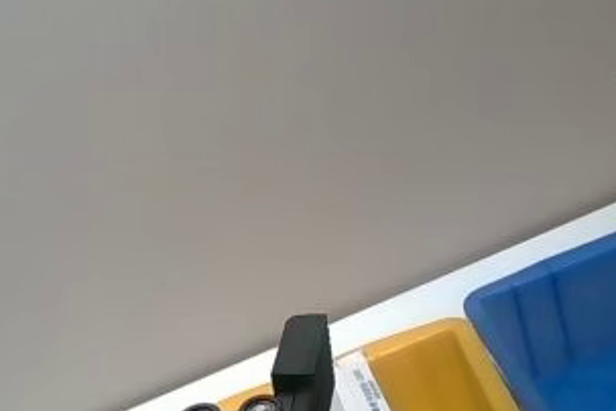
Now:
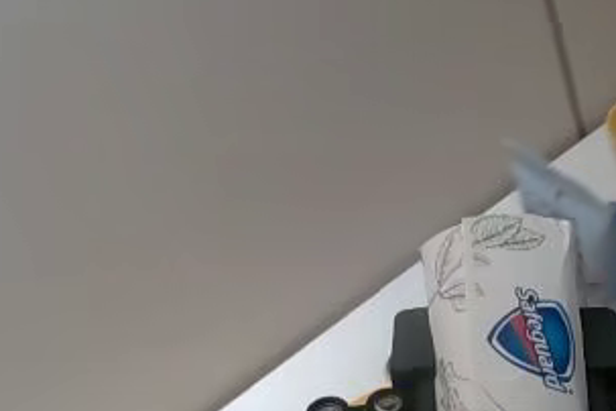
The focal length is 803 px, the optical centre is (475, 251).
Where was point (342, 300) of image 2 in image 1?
[454, 257]
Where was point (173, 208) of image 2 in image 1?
[307, 122]
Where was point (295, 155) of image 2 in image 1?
[433, 99]
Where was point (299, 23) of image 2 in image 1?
out of view
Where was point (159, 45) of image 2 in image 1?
out of view
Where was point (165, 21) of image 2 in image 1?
out of view
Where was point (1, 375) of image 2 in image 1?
[125, 239]
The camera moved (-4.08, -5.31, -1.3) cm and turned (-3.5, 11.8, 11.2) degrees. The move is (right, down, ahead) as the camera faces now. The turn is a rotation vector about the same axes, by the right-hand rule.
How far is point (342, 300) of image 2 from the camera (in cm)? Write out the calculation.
Same point in image 1: (454, 257)
Lens distortion: small
Without the rotation = (454, 257) rotated by (3.5, -11.8, -11.2) degrees = (283, 228)
Parallax in y = 228 − 300 = -72 px
Pixels from centre = 228 − 251 = -23 px
Depth = (focal length × move down − pixels from centre × move ahead) ÷ parallax = (803 × (-5.31) − (-23) × (-1.3)) ÷ (-72) = (-4263.93 − 29.9) ÷ (-72) = -4293.83 ÷ (-72) = 59.6 cm
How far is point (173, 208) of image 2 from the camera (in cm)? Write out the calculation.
Same point in image 1: (307, 122)
Lens distortion: small
Without the rotation = (307, 122) rotated by (3.5, -11.8, -11.2) degrees = (92, 115)
Parallax in y = 115 − 208 = -93 px
Pixels from centre = 115 − 251 = -136 px
Depth = (focal length × move down − pixels from centre × move ahead) ÷ parallax = (803 × (-5.31) − (-136) × (-1.3)) ÷ (-93) = (-4263.93 − 176.8) ÷ (-93) = -4440.73 ÷ (-93) = 47.7 cm
